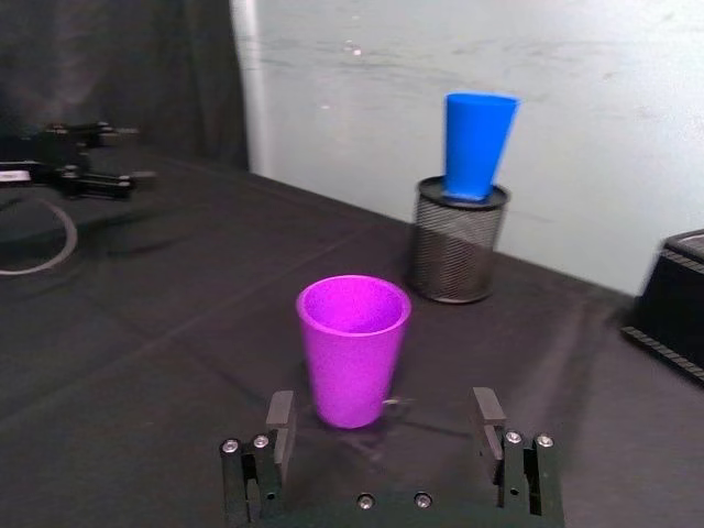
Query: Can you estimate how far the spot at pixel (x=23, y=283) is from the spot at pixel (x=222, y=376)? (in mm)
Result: approx. 248 mm
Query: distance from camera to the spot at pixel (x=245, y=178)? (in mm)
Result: approx. 711 mm
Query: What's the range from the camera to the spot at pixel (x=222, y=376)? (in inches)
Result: approx. 12.1 in
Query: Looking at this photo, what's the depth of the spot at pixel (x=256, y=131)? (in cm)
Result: approx. 112.7 cm
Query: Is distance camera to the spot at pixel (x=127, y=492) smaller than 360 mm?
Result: yes
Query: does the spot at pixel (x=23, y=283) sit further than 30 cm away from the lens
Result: yes
